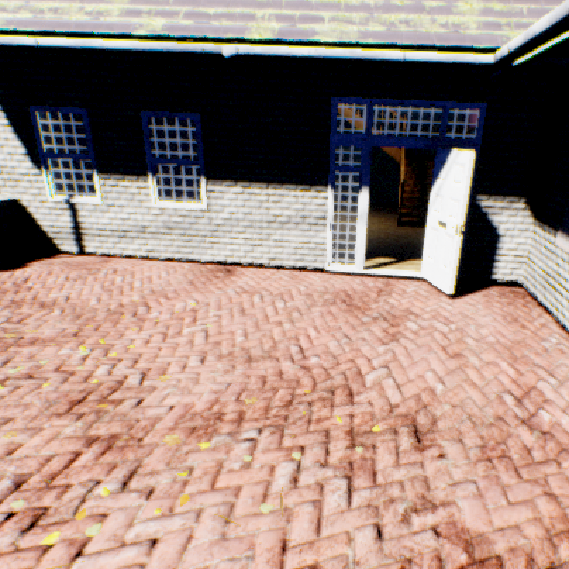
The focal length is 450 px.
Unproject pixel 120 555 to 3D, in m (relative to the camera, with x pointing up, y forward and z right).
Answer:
(-1.55, 2.51, -0.93)

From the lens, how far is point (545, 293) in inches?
266

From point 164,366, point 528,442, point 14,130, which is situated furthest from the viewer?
point 14,130

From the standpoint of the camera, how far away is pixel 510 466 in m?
3.24

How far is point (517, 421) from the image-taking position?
3859 millimetres

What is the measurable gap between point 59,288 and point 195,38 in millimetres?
4123

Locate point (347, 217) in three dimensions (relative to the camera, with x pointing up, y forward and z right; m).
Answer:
(2.01, 14.42, 2.04)

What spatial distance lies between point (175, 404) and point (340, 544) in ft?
6.89

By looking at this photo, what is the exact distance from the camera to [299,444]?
3.54 metres

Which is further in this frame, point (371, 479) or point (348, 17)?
point (348, 17)

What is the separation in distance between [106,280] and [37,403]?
159 inches

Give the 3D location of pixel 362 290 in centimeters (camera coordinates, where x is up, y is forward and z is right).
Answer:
(-15, 776, 138)

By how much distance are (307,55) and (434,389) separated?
4.70 m

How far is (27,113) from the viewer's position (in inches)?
356

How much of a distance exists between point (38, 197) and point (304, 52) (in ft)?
19.5

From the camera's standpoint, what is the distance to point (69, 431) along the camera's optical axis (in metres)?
3.69

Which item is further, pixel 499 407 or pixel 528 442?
pixel 499 407

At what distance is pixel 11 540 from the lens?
2642 mm

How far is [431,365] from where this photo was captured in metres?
4.98

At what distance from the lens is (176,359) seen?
5.05 metres

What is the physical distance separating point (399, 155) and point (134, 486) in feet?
46.6

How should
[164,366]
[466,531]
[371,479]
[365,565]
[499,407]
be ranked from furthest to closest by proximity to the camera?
[164,366], [499,407], [371,479], [466,531], [365,565]

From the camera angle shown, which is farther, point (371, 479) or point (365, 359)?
point (365, 359)
